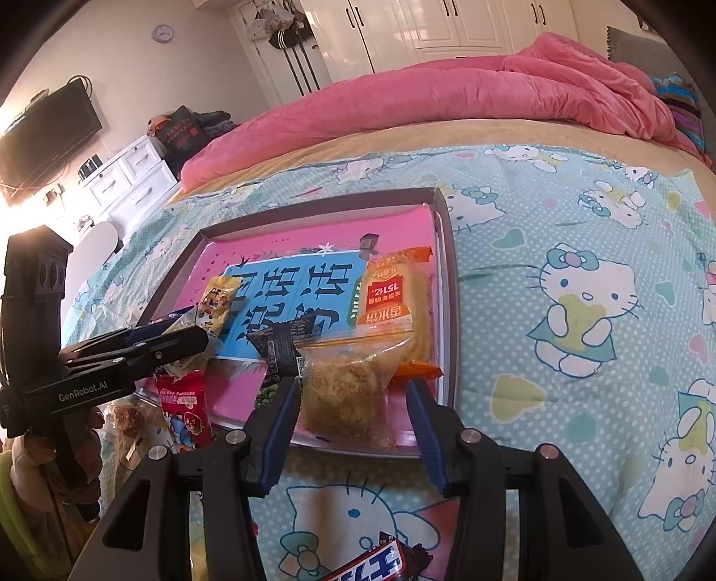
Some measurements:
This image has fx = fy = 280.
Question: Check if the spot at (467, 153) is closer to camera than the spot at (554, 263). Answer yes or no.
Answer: no

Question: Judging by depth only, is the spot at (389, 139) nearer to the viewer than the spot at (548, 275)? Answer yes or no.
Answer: no

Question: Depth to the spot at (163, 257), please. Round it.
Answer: Its depth is about 38 cm.

